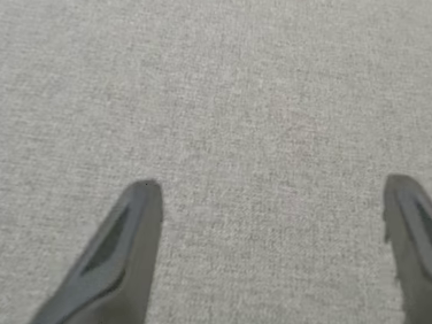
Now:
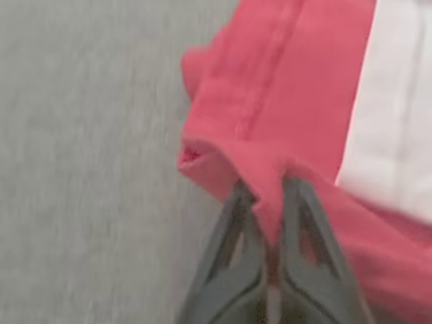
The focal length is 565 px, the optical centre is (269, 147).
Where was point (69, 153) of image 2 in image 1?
[173, 89]
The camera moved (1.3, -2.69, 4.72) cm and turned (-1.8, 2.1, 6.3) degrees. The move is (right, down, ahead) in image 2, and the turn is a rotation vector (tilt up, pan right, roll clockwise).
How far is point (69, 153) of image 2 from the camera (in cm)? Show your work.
Same point in image 1: (173, 89)
Lens distortion: small
Without the rotation = (173, 89) rotated by (1.8, -2.1, -6.3) degrees = (144, 83)
Parallax in x = 144 − 69 = 75 px
Pixels from centre = 144 − 269 = -125 px
Depth = (focal length × move right − pixels from centre × move ahead) / parallax = (565 × 1.3 − (-125) × 4.72) / 75 = (734.5 − (-590)) / 75 = 1324.5 / 75 = 17.7 cm
